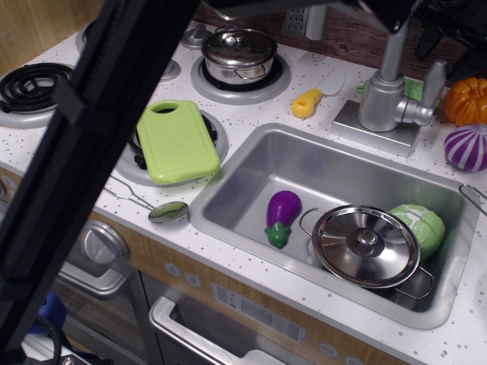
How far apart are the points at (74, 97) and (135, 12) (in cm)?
3.7
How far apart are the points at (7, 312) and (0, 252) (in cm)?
2.4
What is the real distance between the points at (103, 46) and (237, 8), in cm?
4.6
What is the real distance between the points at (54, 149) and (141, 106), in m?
0.034
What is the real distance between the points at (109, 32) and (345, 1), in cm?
8.0
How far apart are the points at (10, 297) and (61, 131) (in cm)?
6.7
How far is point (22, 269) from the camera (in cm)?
17.0
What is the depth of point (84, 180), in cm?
16.5
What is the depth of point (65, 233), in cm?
17.3
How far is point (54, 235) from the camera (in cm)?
17.0
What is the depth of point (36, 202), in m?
0.163
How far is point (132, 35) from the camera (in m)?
0.146
